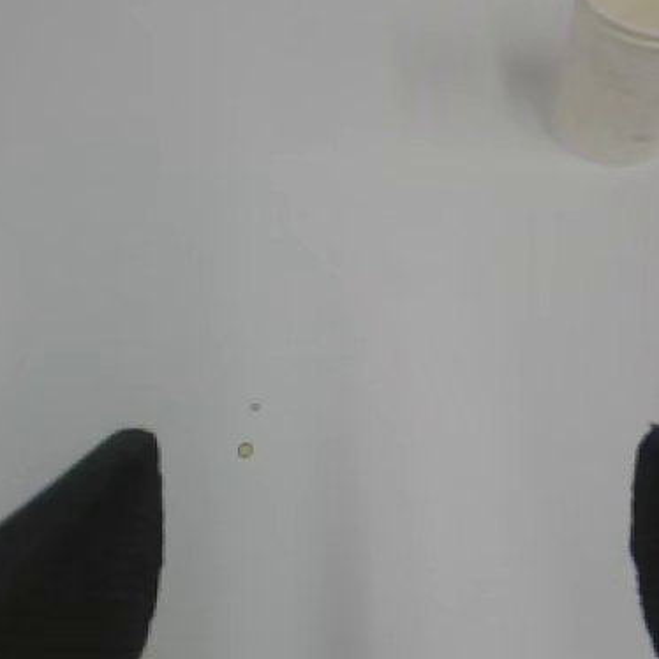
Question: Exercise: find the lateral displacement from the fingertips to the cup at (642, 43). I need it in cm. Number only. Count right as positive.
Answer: 10.2

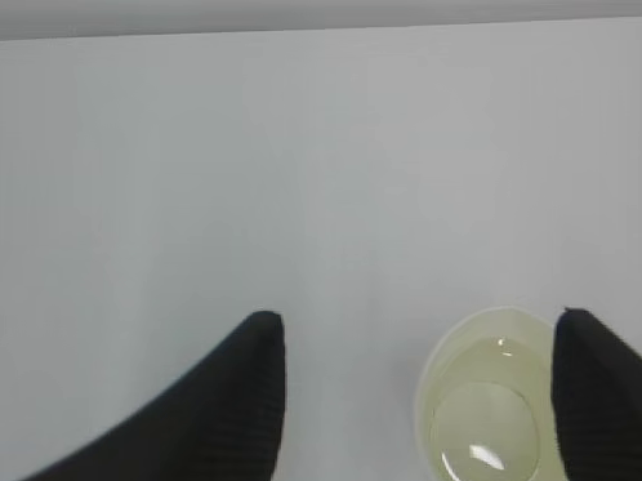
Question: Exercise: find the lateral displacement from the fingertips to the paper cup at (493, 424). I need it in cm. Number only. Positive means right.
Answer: 4.0

